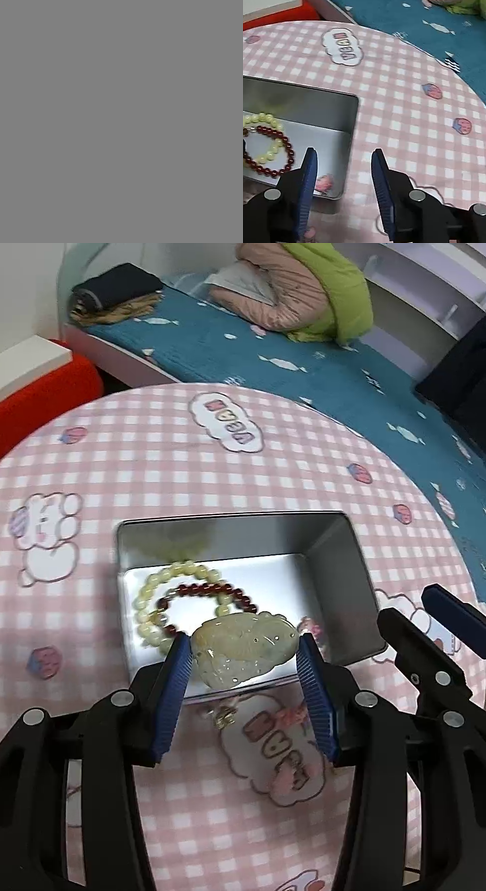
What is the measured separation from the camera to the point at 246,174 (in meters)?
0.190

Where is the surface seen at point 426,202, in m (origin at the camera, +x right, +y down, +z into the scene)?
(0.024, 0.032, 0.078)

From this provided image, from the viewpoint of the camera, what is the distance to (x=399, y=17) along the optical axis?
3.057 feet

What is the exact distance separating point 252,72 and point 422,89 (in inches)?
9.60

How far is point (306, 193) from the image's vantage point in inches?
3.50

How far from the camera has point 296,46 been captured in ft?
1.018

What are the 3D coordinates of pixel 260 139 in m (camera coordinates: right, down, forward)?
(-0.114, 0.021, 0.217)

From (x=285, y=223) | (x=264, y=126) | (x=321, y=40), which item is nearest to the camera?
(x=285, y=223)

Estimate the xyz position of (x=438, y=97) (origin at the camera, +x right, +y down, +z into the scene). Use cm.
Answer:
(10.7, -3.3, 29.4)

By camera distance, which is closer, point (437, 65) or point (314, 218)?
point (314, 218)

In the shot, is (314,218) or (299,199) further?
(314,218)

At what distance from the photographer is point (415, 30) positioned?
2.906 ft

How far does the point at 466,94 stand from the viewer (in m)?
0.305

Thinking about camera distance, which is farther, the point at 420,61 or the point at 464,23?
the point at 464,23

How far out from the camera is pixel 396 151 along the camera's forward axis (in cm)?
23.8

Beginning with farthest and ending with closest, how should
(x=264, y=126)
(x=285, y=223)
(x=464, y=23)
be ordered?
(x=464, y=23) → (x=264, y=126) → (x=285, y=223)

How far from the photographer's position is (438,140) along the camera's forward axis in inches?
10.02

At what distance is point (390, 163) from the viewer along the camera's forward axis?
0.753ft

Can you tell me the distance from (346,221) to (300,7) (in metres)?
1.126

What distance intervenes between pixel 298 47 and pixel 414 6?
38.04 inches

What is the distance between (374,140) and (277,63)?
176mm

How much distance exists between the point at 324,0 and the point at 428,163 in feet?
3.531

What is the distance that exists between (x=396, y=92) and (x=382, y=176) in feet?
0.663
